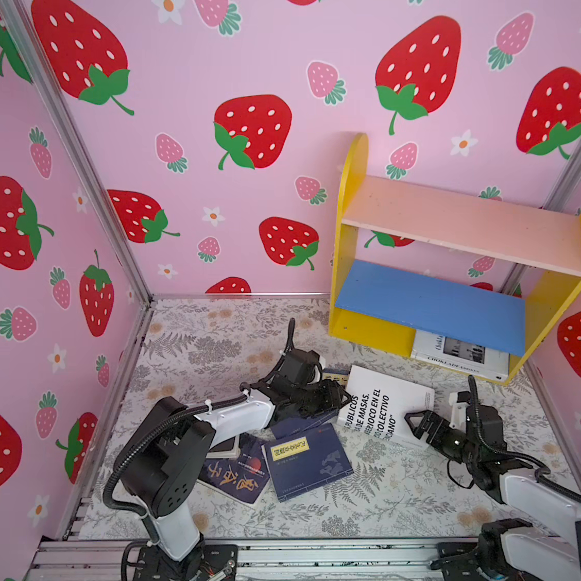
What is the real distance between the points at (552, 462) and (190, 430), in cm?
85.9
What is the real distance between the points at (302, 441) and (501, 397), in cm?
54.7
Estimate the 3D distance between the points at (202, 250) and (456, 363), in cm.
81.2
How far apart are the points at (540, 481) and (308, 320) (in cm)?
74.9
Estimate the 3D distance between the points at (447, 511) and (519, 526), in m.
0.181
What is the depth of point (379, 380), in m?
0.969
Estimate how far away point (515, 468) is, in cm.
64.3
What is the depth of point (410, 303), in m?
1.037
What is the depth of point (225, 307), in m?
1.220
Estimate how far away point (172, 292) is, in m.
1.281
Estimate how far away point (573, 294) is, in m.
0.758
